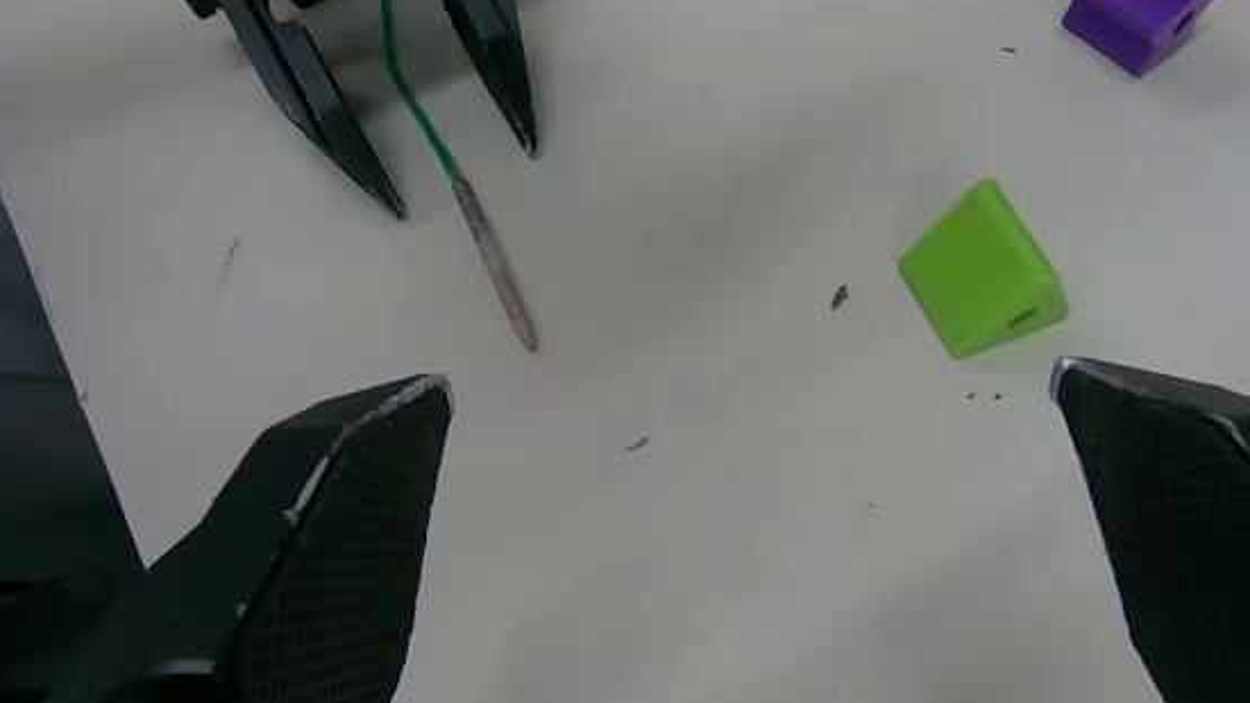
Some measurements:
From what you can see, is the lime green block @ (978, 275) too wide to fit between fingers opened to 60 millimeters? No.
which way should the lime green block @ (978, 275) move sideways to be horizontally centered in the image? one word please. Left.
